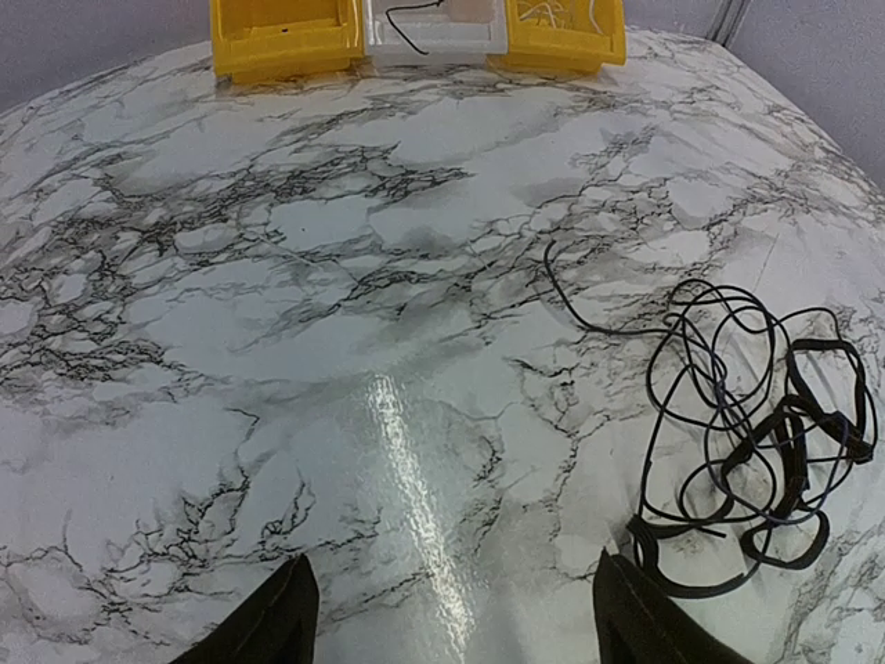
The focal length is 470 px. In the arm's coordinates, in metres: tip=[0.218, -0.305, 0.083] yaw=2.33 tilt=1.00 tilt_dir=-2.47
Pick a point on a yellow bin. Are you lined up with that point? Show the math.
Yellow bin: pixel (266, 40)
Where the gripper would land, going straight down: (432, 592)
Error right in the picture ≈ -0.139 m
Error up in the picture ≈ 0.353 m
Picture right, in the arm's axes = (cos(yaw), sin(yaw)) = (cos(2.33), sin(2.33)) = (-0.688, 0.725)
Picture up, in the arm's axes = (-sin(yaw), cos(yaw)) = (-0.725, -0.688)
Move = error right · picture right + error up · picture up = -0.139 · (-0.688, 0.725) + 0.353 · (-0.725, -0.688) = (-0.160, -0.344) m
New position = tip + move = (0.218, -0.305) + (-0.160, -0.344) = (0.058, -0.649) m
Distance to move = √((-0.160)² + (-0.344)²) = 0.379 m
Lined up (within 0.02 m)? 0.379 ≥ 0.02, so no
